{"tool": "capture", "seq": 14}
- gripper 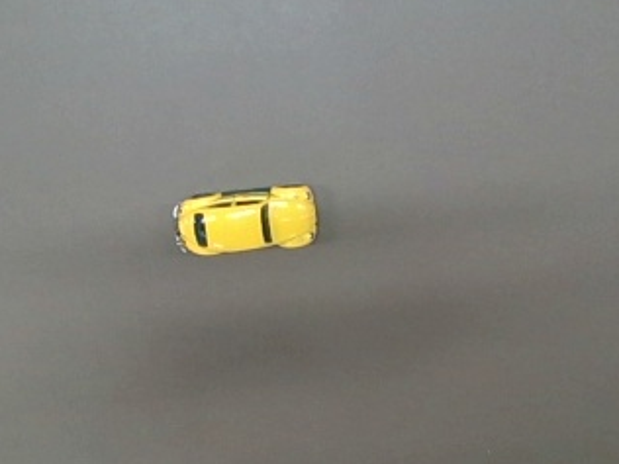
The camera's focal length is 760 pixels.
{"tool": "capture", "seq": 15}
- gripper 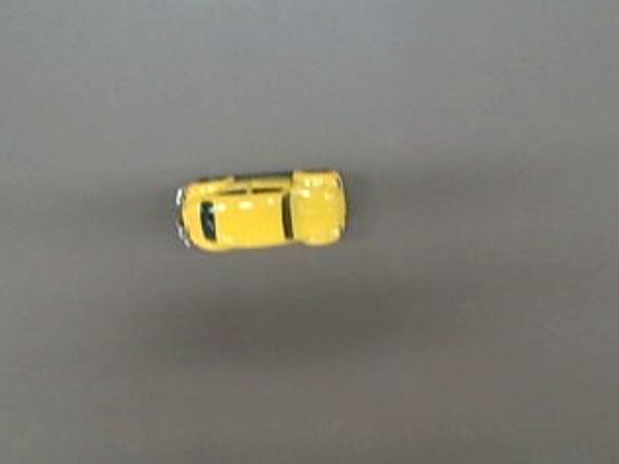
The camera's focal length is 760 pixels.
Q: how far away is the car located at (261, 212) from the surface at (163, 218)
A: About 74 mm
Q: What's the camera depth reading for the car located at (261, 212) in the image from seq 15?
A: About 473 mm
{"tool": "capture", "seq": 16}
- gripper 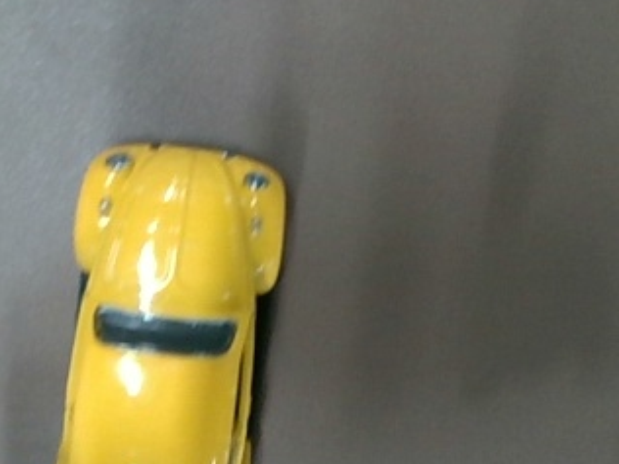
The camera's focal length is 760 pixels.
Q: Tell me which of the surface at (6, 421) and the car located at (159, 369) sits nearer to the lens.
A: The car located at (159, 369)
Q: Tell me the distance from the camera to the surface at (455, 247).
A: About 194 mm
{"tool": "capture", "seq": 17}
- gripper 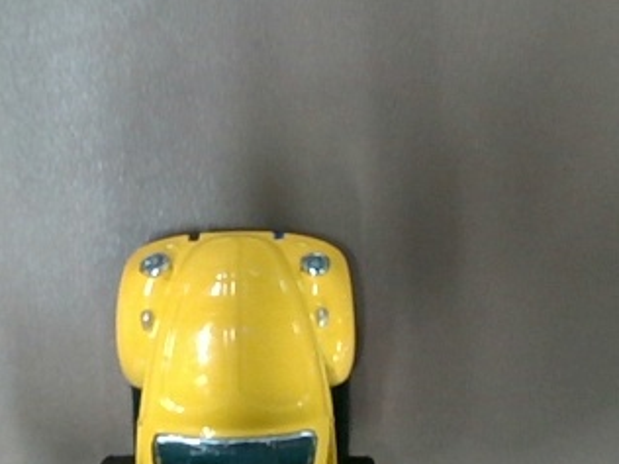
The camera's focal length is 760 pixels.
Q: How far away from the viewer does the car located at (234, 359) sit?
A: About 138 mm
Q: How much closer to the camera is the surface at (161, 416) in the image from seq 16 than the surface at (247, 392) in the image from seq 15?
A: 373 mm
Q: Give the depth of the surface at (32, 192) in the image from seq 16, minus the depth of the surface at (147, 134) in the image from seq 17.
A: 31 mm
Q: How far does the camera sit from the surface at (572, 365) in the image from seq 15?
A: About 536 mm
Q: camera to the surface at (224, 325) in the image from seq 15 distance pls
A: About 524 mm
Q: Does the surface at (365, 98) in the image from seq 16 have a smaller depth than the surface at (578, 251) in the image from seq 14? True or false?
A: True
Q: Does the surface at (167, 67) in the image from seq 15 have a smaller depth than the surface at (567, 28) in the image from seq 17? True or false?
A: False
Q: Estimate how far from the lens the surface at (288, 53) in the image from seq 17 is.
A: About 151 mm
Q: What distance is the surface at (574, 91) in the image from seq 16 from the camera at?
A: About 191 mm
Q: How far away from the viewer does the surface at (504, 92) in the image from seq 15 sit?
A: About 487 mm
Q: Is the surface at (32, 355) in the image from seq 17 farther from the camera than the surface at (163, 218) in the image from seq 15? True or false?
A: False
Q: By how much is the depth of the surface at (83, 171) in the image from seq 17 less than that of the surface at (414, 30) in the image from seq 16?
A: 33 mm
